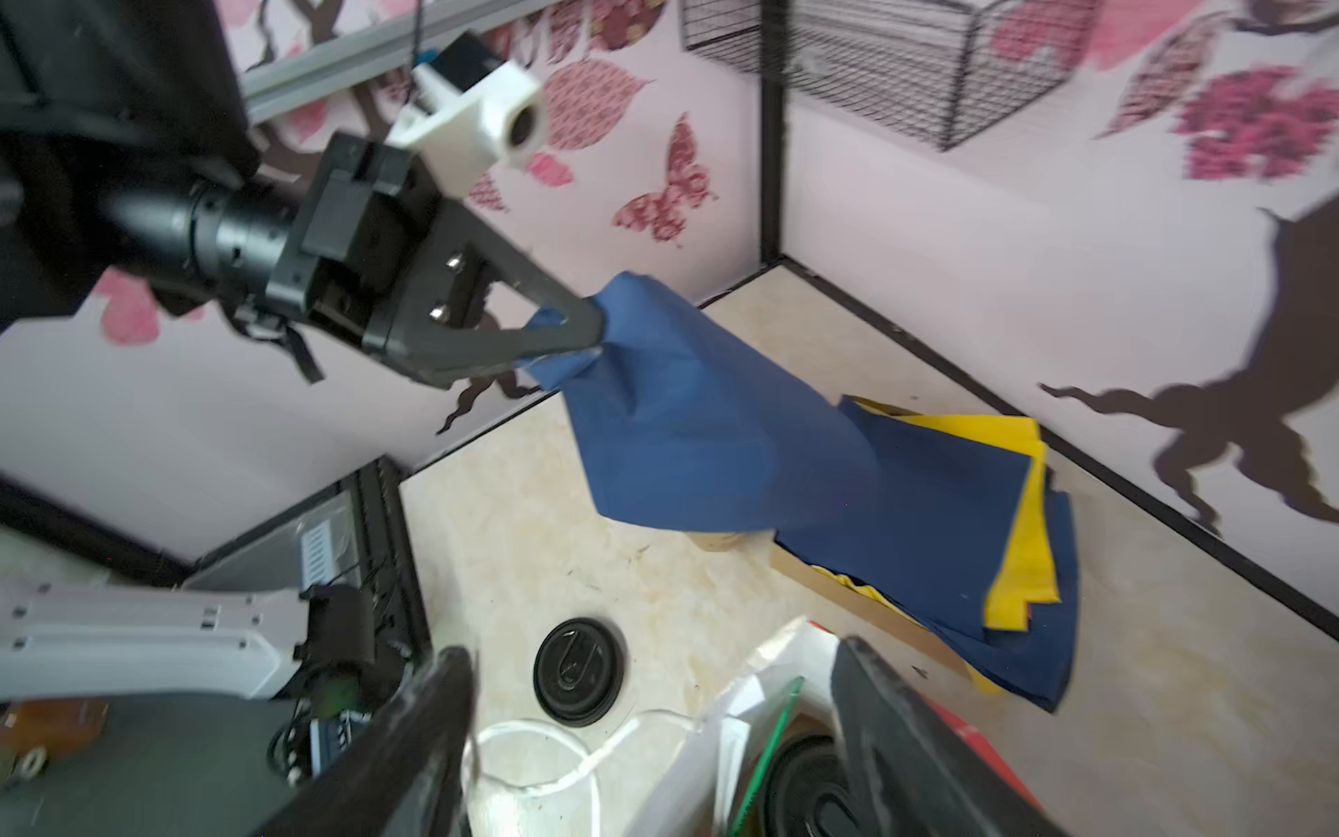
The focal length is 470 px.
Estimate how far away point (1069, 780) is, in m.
0.37
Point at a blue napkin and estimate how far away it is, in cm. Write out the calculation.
Pixel: (713, 446)
Edges: (638, 523), (758, 353)
Size in pixels = √((758 − 638)² + (523 − 353)²) = 208 px
Actual size ≈ 10.8 cm
Depth = focal length × actual size ÷ size in pixels = 470 × 10.8 ÷ 208 = 24.4 cm
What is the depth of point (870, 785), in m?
0.08
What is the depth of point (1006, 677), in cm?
35.0
